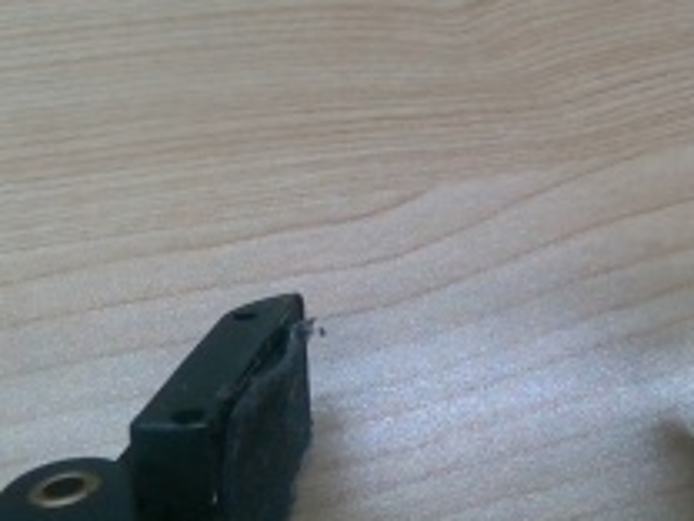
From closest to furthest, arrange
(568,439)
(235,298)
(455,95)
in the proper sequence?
(568,439) → (235,298) → (455,95)

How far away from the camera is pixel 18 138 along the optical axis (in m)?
0.15

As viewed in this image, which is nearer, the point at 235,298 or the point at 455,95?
the point at 235,298

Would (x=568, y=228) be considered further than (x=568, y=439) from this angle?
Yes

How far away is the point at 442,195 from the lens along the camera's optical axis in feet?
0.43

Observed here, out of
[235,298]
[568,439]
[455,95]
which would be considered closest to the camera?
[568,439]

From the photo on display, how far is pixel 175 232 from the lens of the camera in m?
0.13

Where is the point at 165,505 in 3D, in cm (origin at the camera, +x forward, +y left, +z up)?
(6.8, 1.7, -2.3)

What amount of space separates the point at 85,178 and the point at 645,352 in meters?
0.10

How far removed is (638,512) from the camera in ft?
0.32

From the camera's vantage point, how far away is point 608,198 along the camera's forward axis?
0.420 ft

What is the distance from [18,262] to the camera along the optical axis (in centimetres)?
13.3

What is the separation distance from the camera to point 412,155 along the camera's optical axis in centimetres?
13.8

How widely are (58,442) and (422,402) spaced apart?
55 mm

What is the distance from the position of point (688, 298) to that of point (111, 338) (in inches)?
3.75

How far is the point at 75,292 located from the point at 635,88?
11.2cm

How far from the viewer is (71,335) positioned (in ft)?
0.41

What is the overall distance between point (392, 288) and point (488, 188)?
27 mm

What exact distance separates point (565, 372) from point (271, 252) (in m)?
0.05

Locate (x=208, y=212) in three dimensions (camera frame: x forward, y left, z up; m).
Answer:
(0.135, 0.024, 0.008)

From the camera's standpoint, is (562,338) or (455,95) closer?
(562,338)

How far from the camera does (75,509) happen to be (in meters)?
0.06

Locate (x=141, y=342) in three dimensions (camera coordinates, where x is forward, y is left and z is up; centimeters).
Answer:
(12.1, 3.3, -1.3)
